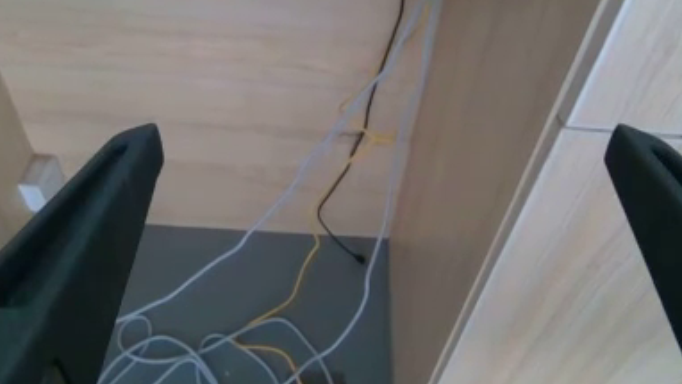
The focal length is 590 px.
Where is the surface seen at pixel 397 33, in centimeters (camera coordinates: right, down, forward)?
(9.3, -25.9, 96.2)

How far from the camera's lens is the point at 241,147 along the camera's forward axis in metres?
1.190

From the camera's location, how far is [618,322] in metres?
0.628

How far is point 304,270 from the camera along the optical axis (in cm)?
132.8

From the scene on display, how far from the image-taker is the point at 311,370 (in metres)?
1.197

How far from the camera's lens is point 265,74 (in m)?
1.046

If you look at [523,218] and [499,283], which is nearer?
[523,218]

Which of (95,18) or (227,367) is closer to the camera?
(95,18)

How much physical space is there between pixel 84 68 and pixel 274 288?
0.581 metres

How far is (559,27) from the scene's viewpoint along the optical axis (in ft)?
1.435

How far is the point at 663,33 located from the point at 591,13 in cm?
4.6

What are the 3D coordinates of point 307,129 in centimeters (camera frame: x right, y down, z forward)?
(-6.2, -12.0, 114.5)

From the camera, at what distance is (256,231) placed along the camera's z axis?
4.540 ft

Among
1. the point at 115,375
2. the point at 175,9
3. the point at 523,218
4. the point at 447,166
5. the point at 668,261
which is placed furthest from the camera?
the point at 115,375

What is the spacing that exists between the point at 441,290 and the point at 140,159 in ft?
2.290

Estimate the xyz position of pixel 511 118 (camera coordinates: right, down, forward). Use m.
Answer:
(0.154, -0.066, 0.535)

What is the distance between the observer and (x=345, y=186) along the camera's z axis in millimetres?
1259

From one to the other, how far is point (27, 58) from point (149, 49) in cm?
22.3

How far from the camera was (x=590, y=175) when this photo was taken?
17.77 inches

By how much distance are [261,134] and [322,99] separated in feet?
0.505

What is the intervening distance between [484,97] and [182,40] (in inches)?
22.83

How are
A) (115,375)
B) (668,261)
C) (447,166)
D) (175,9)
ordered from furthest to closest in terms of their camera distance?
(115,375), (175,9), (447,166), (668,261)

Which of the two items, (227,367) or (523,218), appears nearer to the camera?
(523,218)
